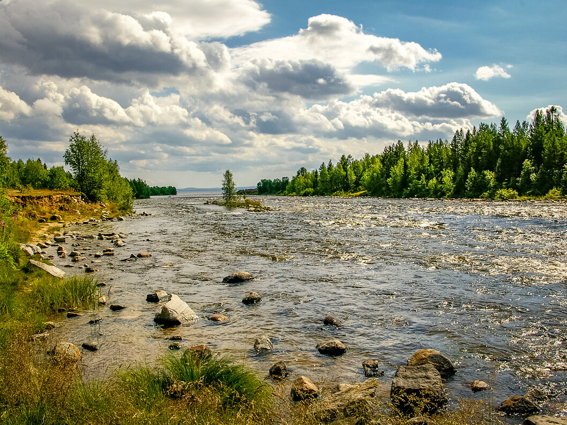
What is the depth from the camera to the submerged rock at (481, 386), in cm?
650.4
